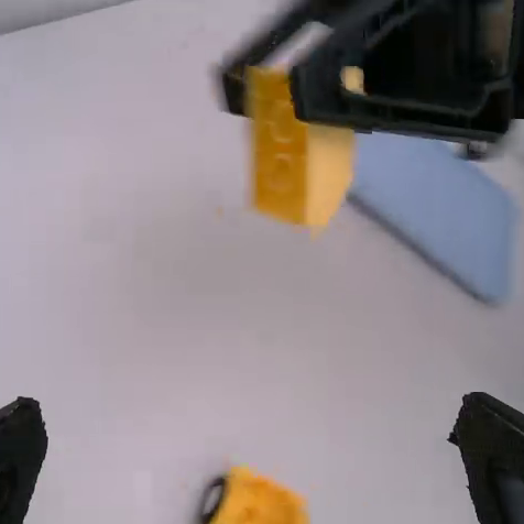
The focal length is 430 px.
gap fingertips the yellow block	84 mm
